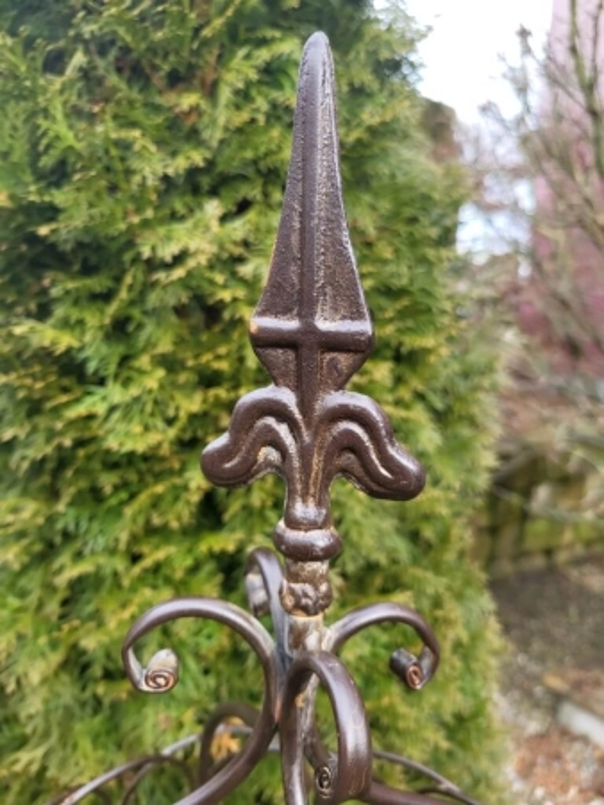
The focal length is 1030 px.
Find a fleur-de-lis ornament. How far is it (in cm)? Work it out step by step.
Location: (310, 362)
Edges: (310, 614), (315, 34)
Span in the image = √((315 − 310)² + (614 − 34)²) = 580 px
True span ≈ 17.2 cm
Distance from the camera = focal length × true span ÷ span in the image = 1030 × 17.2 ÷ 580 = 30.5 cm
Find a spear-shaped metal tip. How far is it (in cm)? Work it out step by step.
Location: (311, 251)
Edges: (308, 408), (318, 33)
Span in the image = √((318 − 308)² + (408 − 33)²) = 375 px
True span ≈ 10.9 cm
Distance from the camera = focal length × true span ÷ span in the image = 1030 × 10.9 ÷ 375 = 29.9 cm
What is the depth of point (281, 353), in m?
0.308
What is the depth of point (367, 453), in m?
0.305
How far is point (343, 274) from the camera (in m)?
0.300
